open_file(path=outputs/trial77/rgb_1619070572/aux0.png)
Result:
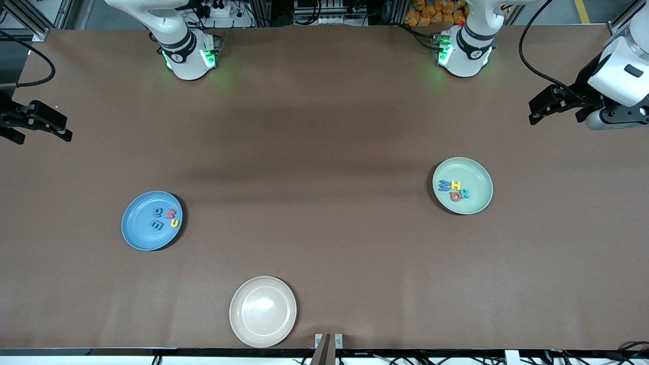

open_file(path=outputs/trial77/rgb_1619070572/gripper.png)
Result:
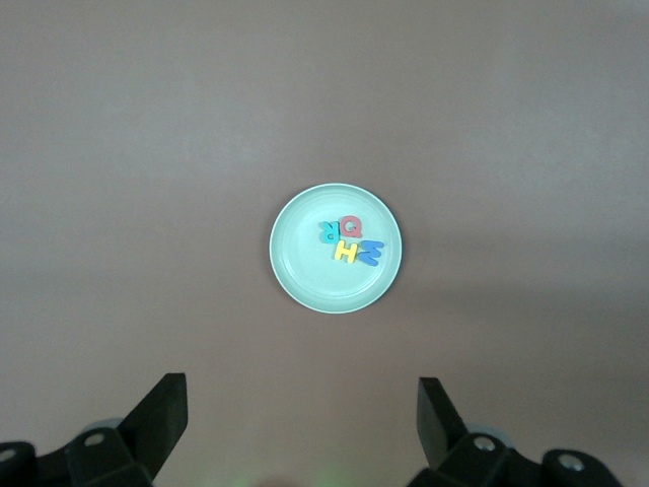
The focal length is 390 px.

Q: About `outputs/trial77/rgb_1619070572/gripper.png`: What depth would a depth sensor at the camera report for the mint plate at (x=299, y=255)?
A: Roughly 619 millimeters.
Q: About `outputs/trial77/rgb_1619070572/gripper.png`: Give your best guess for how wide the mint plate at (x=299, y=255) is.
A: Roughly 200 millimeters.
